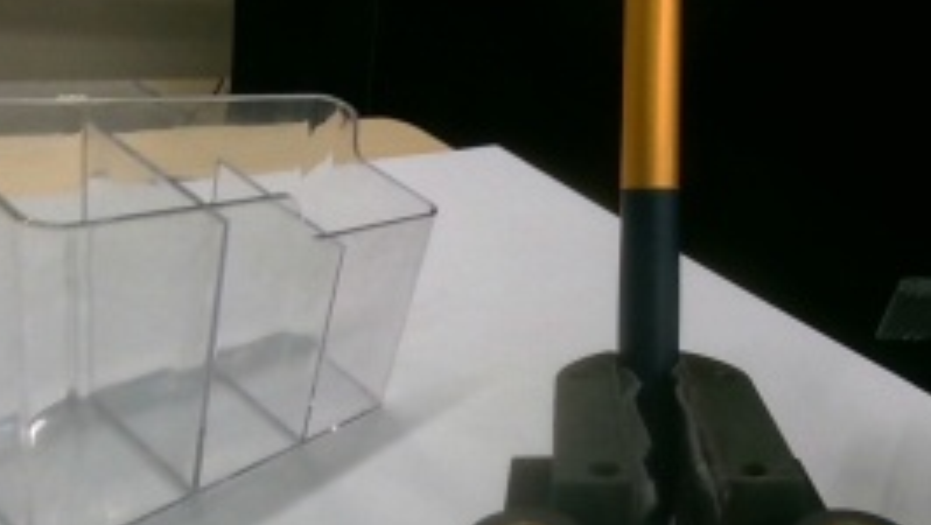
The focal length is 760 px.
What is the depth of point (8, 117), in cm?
18.2
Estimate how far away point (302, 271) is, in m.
0.210
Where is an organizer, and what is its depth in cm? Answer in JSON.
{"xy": [169, 243], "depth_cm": 17.0}
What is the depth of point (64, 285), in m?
0.155
